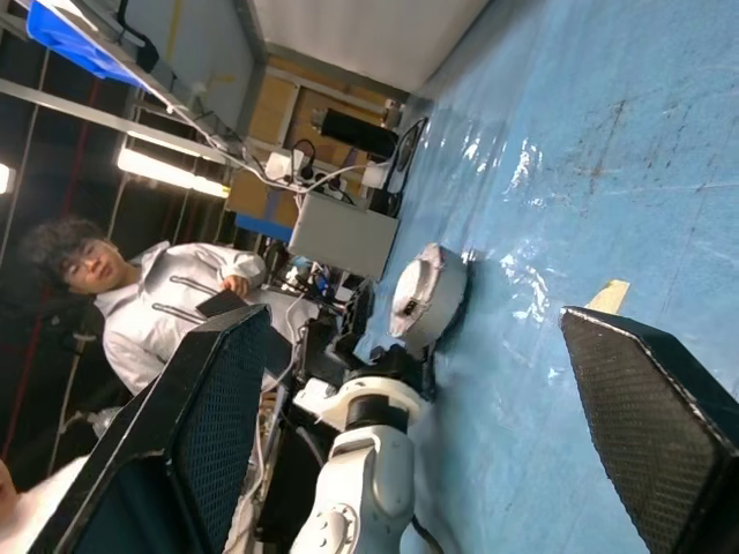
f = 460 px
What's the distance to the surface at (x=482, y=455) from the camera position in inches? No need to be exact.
11 inches
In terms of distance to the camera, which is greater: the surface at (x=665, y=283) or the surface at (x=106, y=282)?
the surface at (x=106, y=282)
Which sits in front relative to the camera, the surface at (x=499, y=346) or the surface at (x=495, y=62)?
the surface at (x=499, y=346)
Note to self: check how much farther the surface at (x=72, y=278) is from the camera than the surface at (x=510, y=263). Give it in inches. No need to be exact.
29 inches
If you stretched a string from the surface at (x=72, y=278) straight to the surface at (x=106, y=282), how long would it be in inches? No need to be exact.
3 inches
